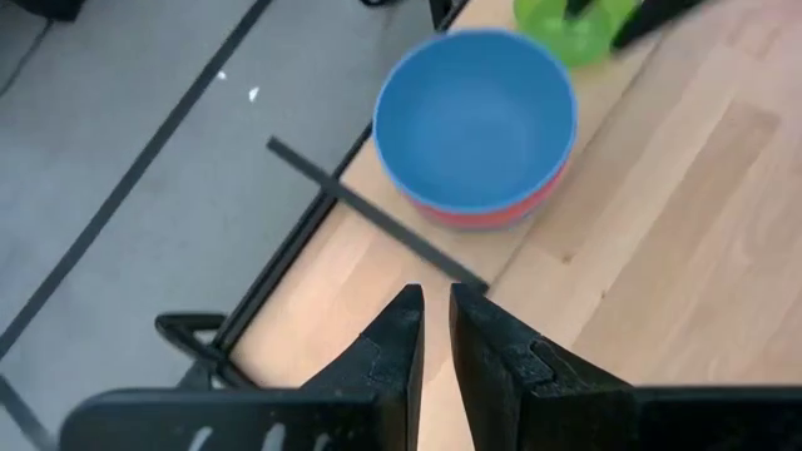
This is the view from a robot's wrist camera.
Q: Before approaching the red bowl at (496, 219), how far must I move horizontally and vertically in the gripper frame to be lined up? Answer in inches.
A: right by 2.3, down by 1.6
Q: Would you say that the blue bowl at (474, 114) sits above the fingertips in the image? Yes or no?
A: Yes.
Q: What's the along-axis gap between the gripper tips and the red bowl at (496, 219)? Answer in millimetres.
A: 187
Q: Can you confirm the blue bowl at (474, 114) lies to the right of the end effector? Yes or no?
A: Yes.
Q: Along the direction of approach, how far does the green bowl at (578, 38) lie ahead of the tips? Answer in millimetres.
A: 373
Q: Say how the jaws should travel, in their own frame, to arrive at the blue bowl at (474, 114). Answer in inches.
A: right by 2.0, up by 1.1, forward by 11.0
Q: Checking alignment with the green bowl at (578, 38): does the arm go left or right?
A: right
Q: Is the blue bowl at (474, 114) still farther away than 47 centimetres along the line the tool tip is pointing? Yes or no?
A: No.
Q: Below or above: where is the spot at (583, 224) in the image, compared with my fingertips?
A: Above.
